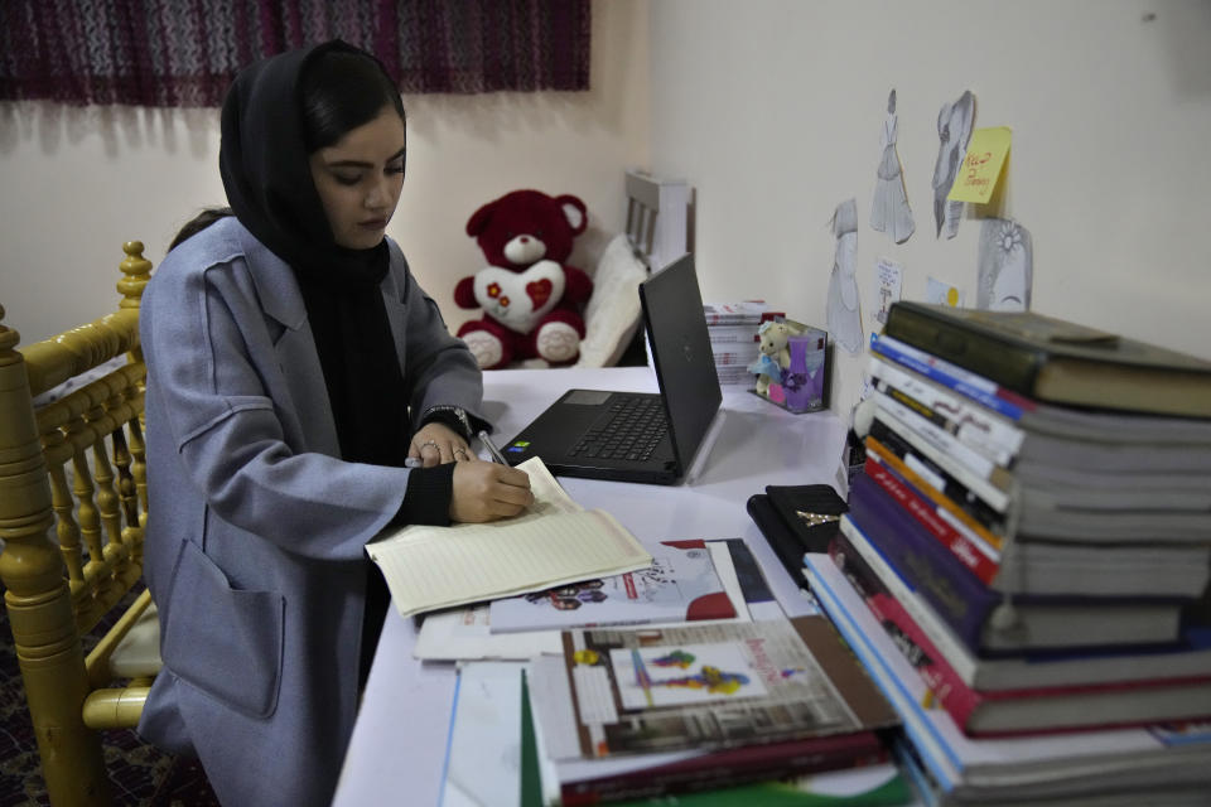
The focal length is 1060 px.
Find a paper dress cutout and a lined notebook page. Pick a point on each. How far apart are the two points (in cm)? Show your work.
Paper dress cutout: at (891, 184), depth: about 124.8 cm
Lined notebook page: at (505, 551), depth: about 97.1 cm
Difference in the image plane: about 58.3 cm
Depth difference = 124.8 - 97.1 = 27.7 cm
Distance = sqrt(difference in the image plane^2 + depth difference^2) = sqrt(58.3^2 + 27.7^2) = 64.5 cm
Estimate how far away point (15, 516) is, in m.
1.14
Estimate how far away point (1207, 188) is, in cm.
80.4
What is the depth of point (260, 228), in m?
1.15
